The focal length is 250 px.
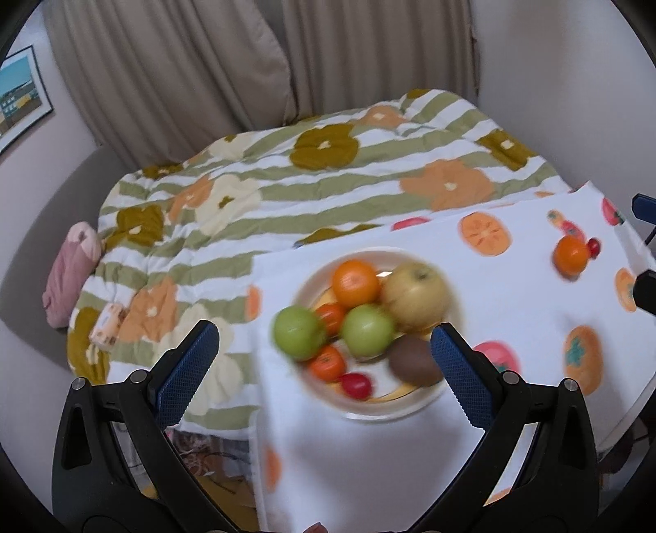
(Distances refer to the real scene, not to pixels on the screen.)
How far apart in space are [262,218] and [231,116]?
28.42 inches

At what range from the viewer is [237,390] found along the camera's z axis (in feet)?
1.59

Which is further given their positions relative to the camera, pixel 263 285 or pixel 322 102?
pixel 322 102

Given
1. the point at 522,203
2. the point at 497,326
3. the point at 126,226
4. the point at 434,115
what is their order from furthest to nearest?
the point at 434,115
the point at 126,226
the point at 522,203
the point at 497,326

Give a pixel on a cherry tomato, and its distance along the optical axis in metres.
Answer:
(355, 384), 0.213 metres

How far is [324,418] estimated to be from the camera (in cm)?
22.0

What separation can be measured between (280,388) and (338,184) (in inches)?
24.41

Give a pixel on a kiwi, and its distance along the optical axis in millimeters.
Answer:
(413, 363), 202 millimeters

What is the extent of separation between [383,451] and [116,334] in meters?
0.72

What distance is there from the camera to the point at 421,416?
0.657 ft

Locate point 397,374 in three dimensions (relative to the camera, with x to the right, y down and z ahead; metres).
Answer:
(0.068, 0.116, 0.211)

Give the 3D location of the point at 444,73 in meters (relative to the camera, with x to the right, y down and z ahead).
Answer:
(0.652, -0.981, 1.012)

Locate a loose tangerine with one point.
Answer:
[569,255]

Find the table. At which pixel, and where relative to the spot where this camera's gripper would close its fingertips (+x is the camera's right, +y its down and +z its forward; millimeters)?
[512, 312], offset (229, 39, 109)

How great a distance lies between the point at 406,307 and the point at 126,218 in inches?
42.17

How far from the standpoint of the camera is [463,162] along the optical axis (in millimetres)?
676

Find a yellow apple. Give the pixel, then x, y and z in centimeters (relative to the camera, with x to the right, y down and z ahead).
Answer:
(416,296), at (8.5, 4.2, 22.2)

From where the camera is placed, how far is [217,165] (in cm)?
102.5

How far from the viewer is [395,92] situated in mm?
1106

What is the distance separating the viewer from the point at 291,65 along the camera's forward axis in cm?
89.1

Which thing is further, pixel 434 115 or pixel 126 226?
pixel 434 115

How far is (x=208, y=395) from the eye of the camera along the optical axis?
1.530 ft

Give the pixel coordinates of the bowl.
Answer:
[410,406]
